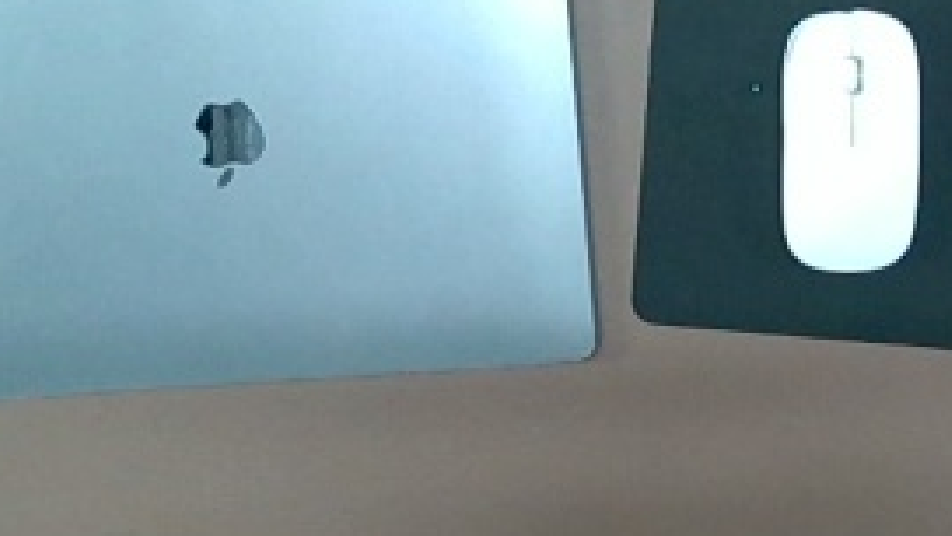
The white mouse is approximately 5.6 centimeters in width.
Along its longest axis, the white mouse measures 11.1 centimeters.
